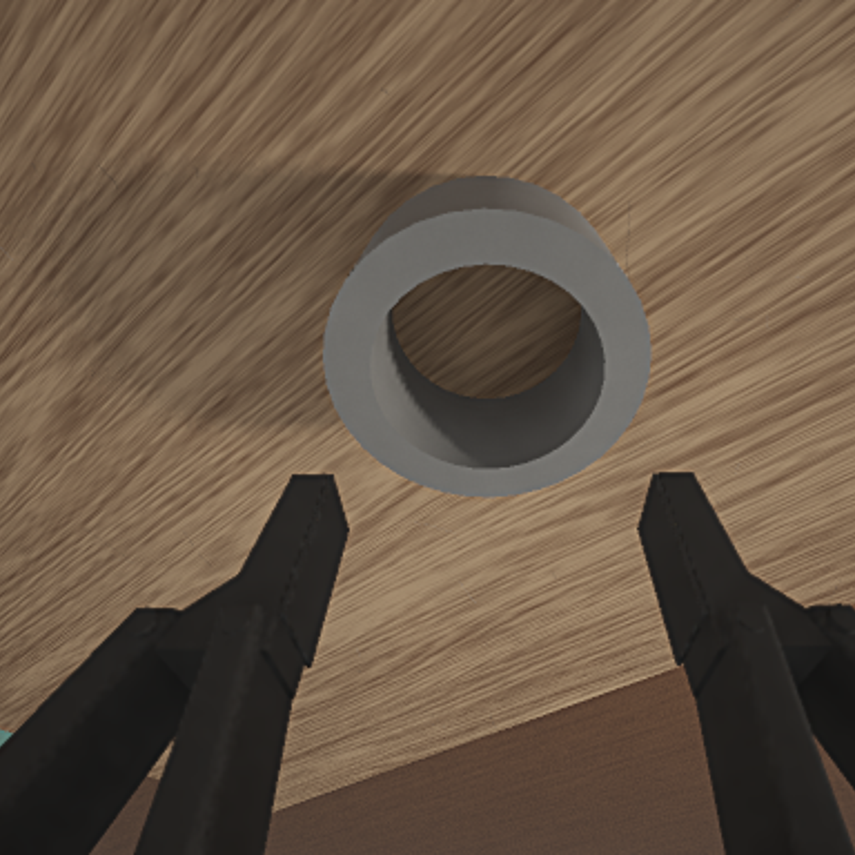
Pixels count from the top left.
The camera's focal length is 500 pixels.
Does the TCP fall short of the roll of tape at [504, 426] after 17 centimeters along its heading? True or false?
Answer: false
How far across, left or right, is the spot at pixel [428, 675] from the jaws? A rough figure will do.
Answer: 5 centimeters left
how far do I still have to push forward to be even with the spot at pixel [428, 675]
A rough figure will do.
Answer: 9 centimeters
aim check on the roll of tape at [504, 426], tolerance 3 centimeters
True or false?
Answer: false
